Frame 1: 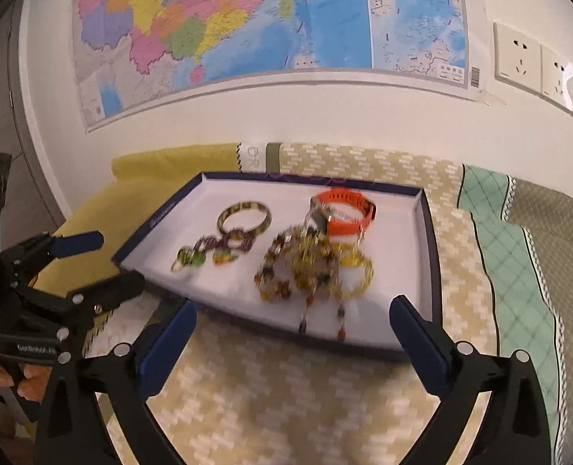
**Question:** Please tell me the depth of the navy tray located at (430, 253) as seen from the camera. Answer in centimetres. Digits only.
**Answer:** 18.0

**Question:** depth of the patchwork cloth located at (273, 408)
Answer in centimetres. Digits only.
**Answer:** 12.3

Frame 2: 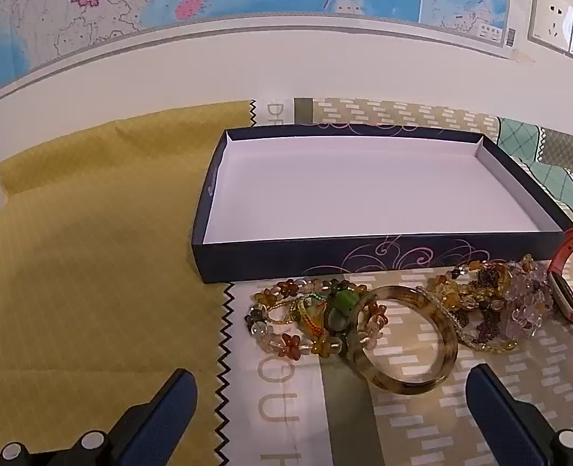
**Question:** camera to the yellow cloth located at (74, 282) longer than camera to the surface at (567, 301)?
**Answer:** yes

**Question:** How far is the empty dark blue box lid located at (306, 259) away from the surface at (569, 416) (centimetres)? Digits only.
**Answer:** 18.6

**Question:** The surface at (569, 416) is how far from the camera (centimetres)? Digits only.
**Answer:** 11.1

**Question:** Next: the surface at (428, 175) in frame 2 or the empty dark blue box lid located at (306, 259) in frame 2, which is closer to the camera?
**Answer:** empty dark blue box lid located at (306, 259) in frame 2

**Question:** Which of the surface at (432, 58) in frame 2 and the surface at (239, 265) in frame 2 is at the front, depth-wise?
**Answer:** surface at (239, 265) in frame 2

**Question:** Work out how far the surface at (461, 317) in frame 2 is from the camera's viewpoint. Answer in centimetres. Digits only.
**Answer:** 17.5

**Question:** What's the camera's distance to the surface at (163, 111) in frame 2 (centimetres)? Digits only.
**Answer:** 39.4

